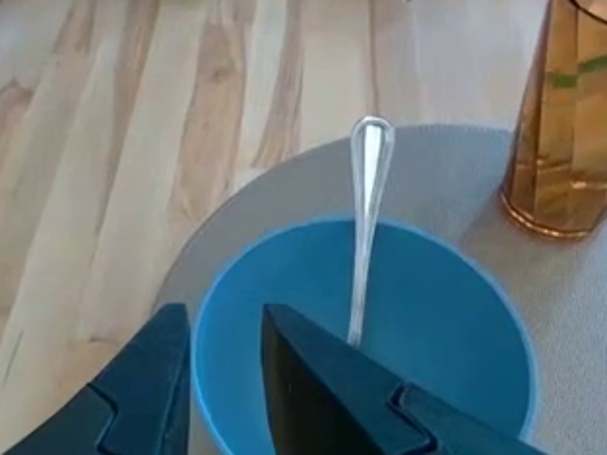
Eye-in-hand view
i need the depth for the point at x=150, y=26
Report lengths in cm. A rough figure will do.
55

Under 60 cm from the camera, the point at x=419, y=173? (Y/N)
Y

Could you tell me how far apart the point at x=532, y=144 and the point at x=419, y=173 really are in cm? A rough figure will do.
9

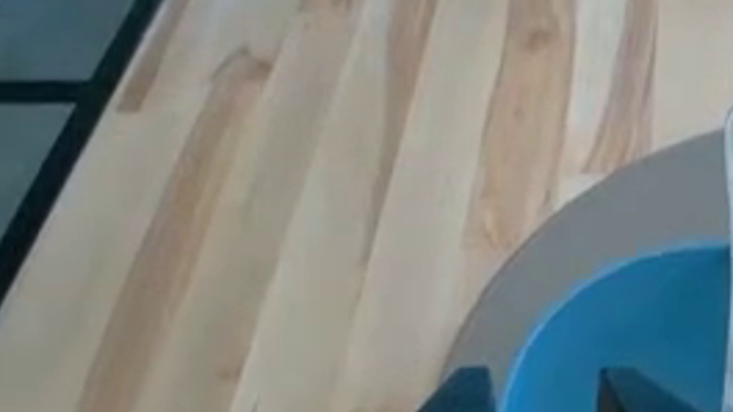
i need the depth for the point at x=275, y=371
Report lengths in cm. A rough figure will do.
41

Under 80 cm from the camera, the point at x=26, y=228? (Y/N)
Y

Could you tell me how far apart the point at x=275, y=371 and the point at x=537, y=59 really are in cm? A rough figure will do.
23

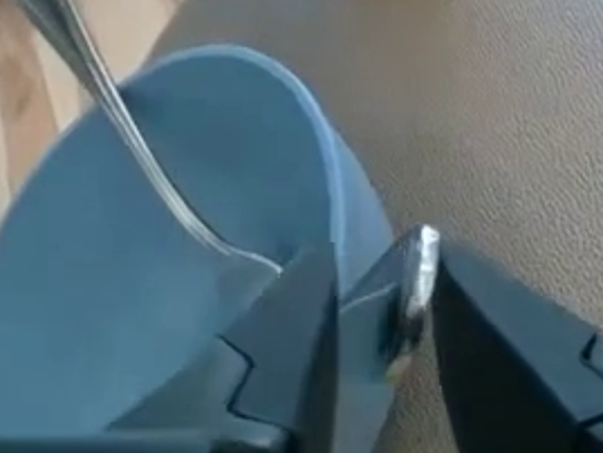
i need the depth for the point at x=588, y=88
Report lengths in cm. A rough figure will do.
21

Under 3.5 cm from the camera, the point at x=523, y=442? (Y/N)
N

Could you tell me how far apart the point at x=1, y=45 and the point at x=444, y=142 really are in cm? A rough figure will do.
39

